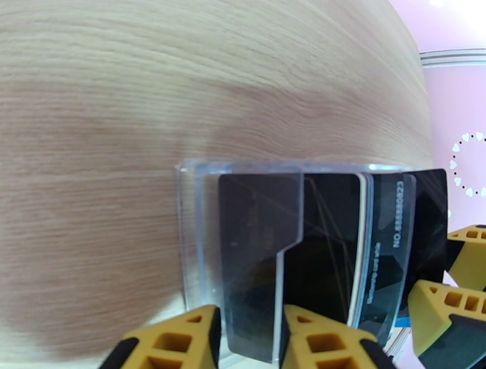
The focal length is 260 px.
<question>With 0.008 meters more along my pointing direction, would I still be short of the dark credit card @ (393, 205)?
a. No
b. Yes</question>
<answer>b.</answer>
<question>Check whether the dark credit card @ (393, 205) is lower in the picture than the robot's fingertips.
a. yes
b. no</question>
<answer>b.</answer>
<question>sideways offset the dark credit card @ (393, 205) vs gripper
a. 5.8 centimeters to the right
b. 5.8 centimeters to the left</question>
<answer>a.</answer>
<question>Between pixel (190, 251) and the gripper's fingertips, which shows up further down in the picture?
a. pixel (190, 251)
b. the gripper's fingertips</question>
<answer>b.</answer>
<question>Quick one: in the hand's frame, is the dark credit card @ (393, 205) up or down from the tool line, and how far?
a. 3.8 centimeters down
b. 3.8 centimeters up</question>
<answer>b.</answer>
